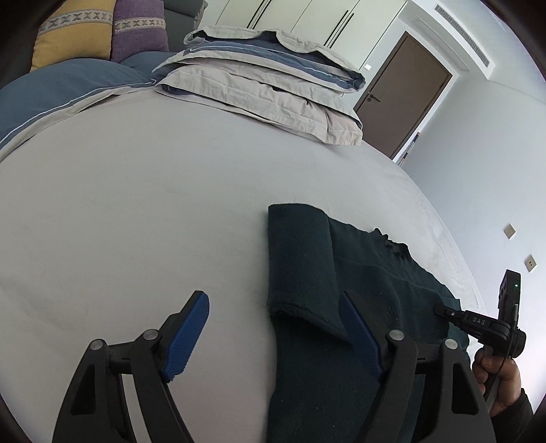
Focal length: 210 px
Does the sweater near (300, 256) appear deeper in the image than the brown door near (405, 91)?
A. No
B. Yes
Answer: A
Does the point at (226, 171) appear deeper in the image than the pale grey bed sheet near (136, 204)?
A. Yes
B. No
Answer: A
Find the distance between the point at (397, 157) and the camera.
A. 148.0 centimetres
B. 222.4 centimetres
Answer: B
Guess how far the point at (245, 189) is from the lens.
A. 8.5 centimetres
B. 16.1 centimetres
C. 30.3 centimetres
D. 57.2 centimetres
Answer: C
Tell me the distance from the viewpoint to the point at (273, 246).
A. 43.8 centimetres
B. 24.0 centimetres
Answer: B
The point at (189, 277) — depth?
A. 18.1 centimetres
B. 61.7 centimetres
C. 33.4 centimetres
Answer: A
